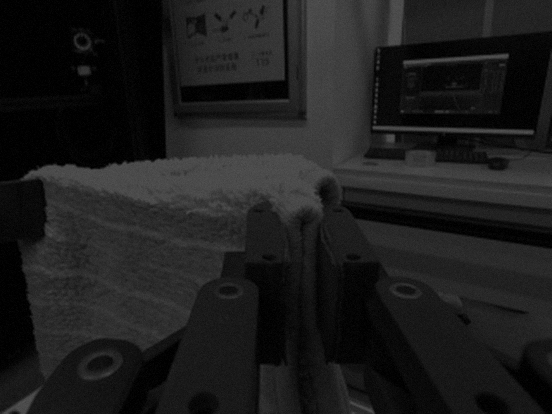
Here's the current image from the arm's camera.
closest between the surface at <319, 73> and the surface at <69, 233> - the surface at <69, 233>
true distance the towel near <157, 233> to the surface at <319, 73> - 126.8 centimeters
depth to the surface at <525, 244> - 84.8 centimeters
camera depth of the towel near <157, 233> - 12.8 centimeters
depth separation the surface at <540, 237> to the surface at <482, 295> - 45.0 centimeters
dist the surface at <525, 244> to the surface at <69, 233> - 94.8 centimeters
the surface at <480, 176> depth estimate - 120.4 centimeters
